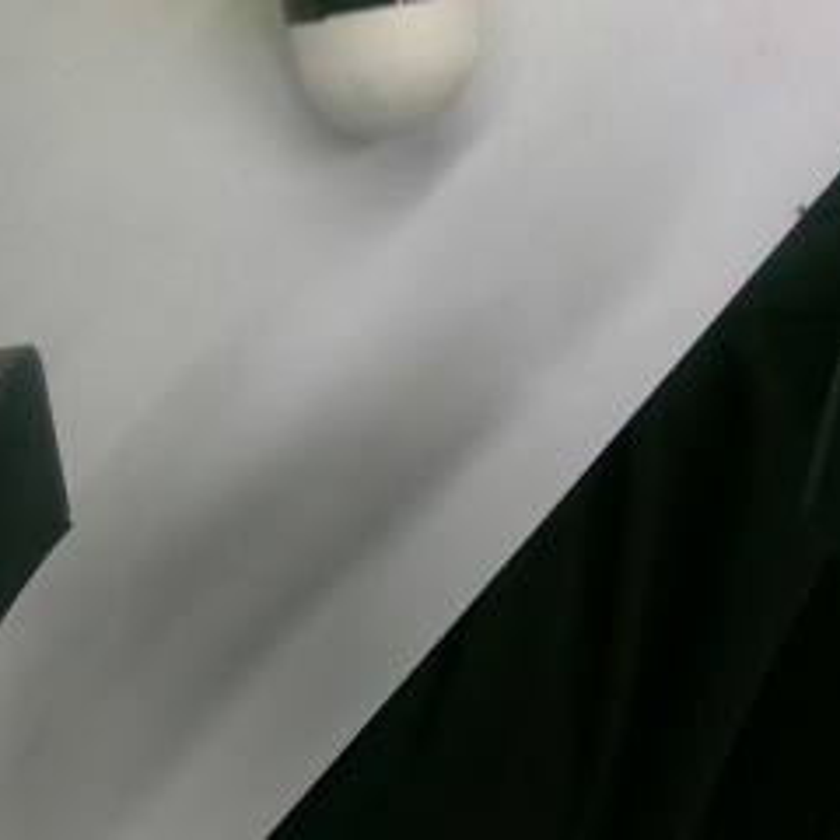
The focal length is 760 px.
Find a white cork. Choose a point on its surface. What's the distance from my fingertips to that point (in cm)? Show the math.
Where the fingertips would meet: at (436, 387), depth ~ 10.8 cm
White cork: at (383, 57), depth ~ 9.9 cm
Ahead = object depth - fingertip depth = 9.9 - 10.8 = -0.9 cm
Right of the fingertips ~ -0.7 cm
Down from the fingertips ~ -4.3 cm
Straight-line distance = sqrt(ahead**2 + right**2 + down**2) = sqrt((-0.9)**2 + (-0.7)**2 + (-4.3)**2) = 4.4 cm
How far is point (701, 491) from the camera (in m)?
0.204
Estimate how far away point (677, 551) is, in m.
0.205
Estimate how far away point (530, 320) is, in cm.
13.7
